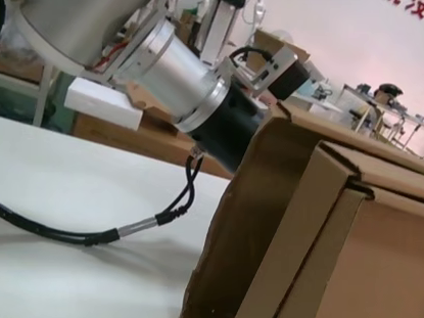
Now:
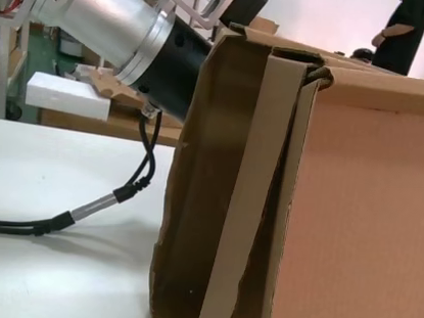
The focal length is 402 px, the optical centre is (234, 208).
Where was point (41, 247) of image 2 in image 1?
[89, 257]
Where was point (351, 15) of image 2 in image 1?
[382, 50]
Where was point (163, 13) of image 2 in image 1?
[222, 80]
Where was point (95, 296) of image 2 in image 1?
[133, 305]
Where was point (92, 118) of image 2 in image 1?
[123, 126]
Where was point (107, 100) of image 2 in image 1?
[140, 111]
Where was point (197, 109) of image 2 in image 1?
[243, 168]
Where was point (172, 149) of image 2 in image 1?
[202, 175]
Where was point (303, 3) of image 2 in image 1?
[336, 33]
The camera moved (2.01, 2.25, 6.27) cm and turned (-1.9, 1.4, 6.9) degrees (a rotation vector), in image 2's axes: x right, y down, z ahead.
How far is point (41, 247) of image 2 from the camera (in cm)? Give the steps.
Match in image 1: (89, 257)
Lens distortion: small
Without the rotation = (89, 257) rotated by (1.9, -1.4, -6.9) degrees = (85, 262)
Disparity in x = 85 − 41 = 44 px
Pixels from centre = 85 − 234 = -149 px
Depth = (focal length × move right − pixels from centre × move ahead) / disparity = (402 × 2.01 − (-149) × 6.27) / 44 = (808.02 − (-934.23)) / 44 = 1742.25 / 44 = 39.6 cm
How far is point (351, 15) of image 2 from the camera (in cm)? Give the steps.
Match in image 1: (382, 50)
Lens distortion: small
Without the rotation = (382, 50) rotated by (1.9, -1.4, -6.9) degrees = (352, 20)
Disparity in y = 20 − 15 = 5 px, too small to triangulate
Estimated depth ≈ 486.3 cm
